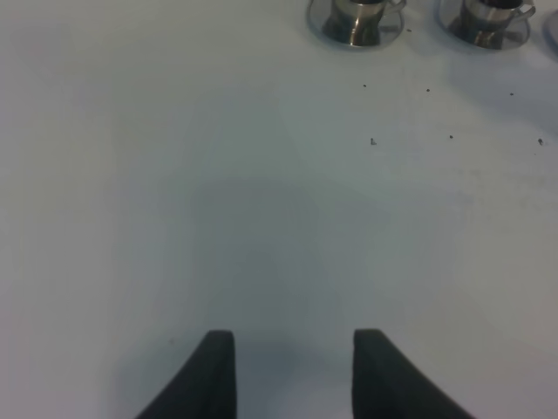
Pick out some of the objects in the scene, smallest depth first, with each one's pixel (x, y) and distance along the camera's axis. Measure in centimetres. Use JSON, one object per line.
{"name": "metal cup", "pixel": [350, 22], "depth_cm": 48.3}
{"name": "metal saucer", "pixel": [321, 18], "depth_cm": 49.9}
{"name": "metal saucer", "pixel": [449, 17], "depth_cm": 50.6}

